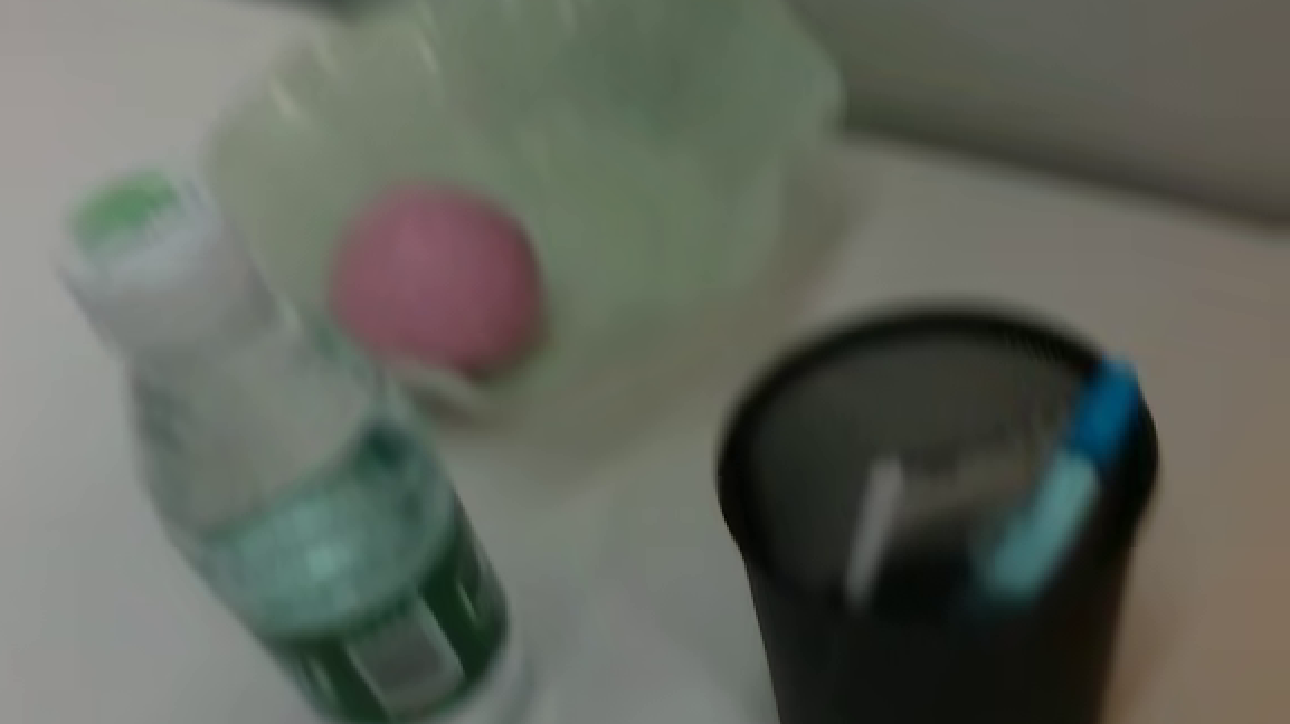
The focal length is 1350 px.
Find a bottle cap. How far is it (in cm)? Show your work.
Position in the image: (155, 264)
Opposite edges: (86, 309), (229, 227)
Span in pixels = √((229 - 86)² + (309 - 227)²) = 165 px
Physical span ≈ 2.9 cm
Distance from the camera = focal length × physical span / span in pixels = 1350 × 2.9 / 165 = 23.7 cm
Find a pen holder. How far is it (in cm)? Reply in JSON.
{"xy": [928, 713], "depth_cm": 27.5}
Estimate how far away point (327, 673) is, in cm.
31.1
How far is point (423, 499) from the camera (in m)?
0.294
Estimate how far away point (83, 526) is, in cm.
44.3
